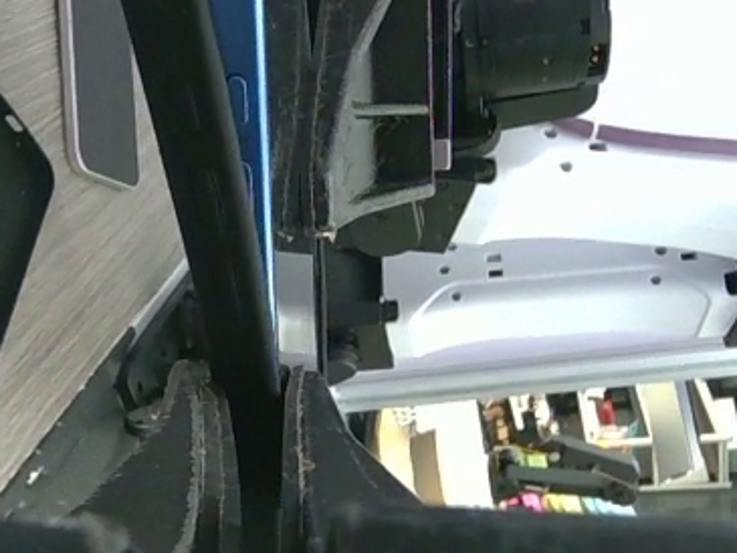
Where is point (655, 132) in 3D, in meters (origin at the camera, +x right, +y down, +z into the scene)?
(0.131, -0.066, 0.382)

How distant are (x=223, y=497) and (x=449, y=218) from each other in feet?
0.959

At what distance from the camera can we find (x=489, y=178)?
352 mm

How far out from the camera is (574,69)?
0.993 ft

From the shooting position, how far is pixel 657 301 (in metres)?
0.457

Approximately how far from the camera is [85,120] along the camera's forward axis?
44.1cm

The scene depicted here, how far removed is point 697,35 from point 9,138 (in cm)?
57.0

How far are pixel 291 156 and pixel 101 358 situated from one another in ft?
0.976

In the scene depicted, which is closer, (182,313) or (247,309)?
(247,309)

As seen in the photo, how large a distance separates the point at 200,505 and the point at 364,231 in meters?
0.281

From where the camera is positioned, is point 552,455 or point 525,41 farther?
point 552,455

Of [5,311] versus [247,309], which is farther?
[5,311]

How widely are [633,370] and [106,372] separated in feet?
1.669

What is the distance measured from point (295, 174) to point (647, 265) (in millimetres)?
322

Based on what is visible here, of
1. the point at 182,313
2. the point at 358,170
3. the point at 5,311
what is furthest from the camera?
the point at 182,313

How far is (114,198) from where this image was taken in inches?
18.60

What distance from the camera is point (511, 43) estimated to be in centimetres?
29.6

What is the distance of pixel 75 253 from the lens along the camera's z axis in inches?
16.56

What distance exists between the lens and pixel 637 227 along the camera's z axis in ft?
1.284

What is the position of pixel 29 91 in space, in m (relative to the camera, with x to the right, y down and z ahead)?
(-0.178, -0.097, 0.399)

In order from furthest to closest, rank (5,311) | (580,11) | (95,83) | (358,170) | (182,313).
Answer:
1. (182,313)
2. (95,83)
3. (5,311)
4. (580,11)
5. (358,170)

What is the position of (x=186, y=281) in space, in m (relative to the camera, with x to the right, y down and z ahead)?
(-0.128, 0.004, 0.546)

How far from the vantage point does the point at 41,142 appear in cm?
40.5
